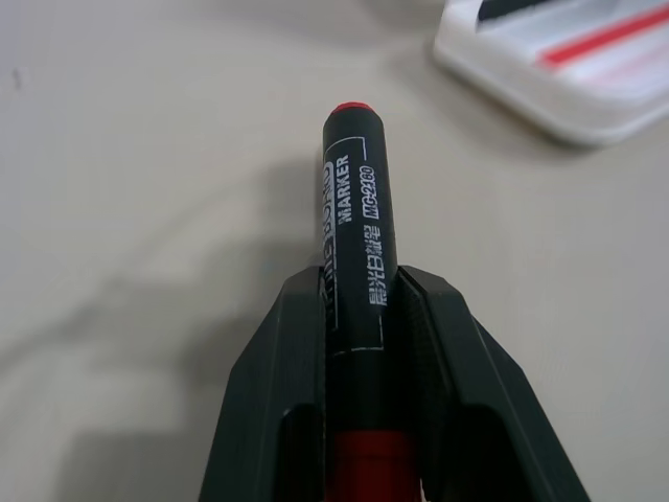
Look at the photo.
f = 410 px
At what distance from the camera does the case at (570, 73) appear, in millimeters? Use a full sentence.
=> Along the camera's viewing axis, the case at (570, 73) is 140 millimetres out.
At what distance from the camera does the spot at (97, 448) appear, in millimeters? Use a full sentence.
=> Along the camera's viewing axis, the spot at (97, 448) is 88 millimetres out.
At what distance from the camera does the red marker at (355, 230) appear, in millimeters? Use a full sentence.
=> Along the camera's viewing axis, the red marker at (355, 230) is 96 millimetres out.
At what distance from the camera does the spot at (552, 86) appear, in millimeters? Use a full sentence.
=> Along the camera's viewing axis, the spot at (552, 86) is 133 millimetres out.
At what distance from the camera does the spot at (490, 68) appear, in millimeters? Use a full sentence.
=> Along the camera's viewing axis, the spot at (490, 68) is 146 millimetres out.
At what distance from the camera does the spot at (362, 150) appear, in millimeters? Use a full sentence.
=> Along the camera's viewing axis, the spot at (362, 150) is 110 millimetres out.
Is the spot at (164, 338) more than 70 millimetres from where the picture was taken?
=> yes
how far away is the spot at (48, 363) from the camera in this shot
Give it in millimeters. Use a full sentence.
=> By my estimate, the spot at (48, 363) is 97 millimetres from the camera.
